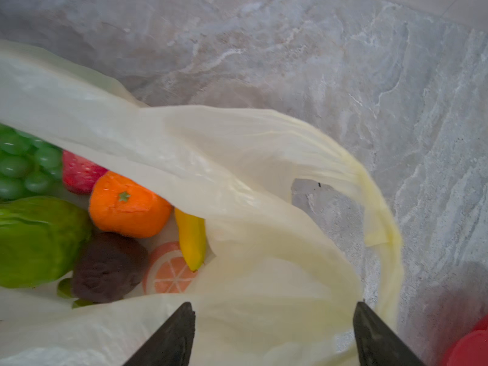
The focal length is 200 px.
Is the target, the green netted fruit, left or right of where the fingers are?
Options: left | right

left

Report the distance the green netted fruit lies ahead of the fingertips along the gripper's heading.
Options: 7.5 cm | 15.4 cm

7.5 cm

